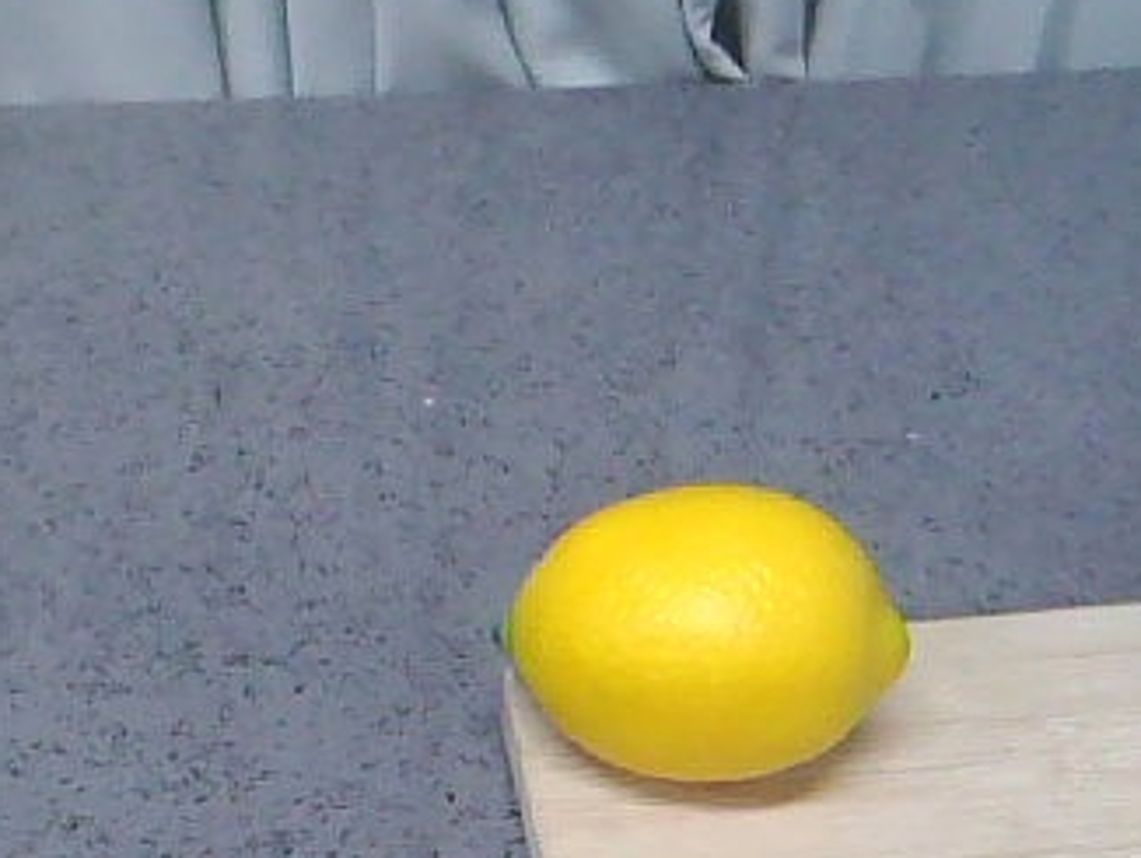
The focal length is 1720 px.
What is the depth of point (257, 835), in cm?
41.3
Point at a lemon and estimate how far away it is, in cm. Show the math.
Position in the image: (701, 635)
Edges: (588, 752), (828, 512)
Span in pixels = √((828 - 588)² + (752 - 512)²) = 339 px
True span ≈ 7.5 cm
Depth = focal length · true span / span in pixels = 1720 · 7.5 / 339 = 38.1 cm
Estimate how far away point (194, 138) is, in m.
0.648
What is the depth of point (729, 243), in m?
0.617
